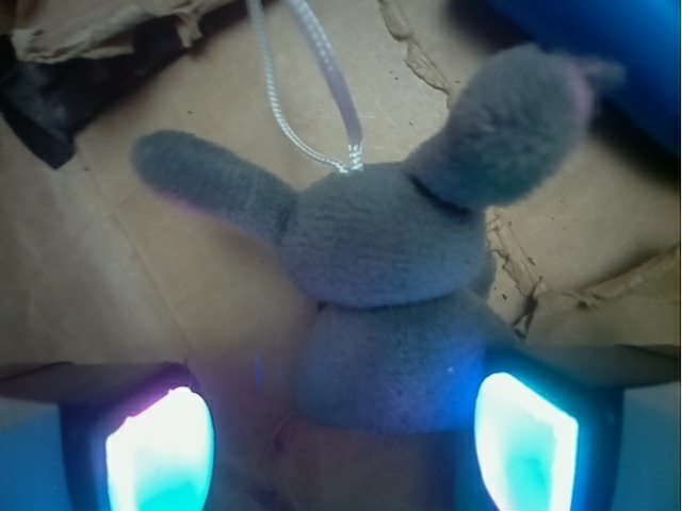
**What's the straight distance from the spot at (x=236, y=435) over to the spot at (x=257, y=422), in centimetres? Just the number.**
0.8

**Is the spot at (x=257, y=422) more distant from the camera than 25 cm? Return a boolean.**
false

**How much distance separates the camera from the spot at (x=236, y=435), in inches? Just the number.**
3.9

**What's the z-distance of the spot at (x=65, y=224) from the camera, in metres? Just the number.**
0.094

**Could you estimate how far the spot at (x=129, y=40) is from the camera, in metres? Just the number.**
0.075

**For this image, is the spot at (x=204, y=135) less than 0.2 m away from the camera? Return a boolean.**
true

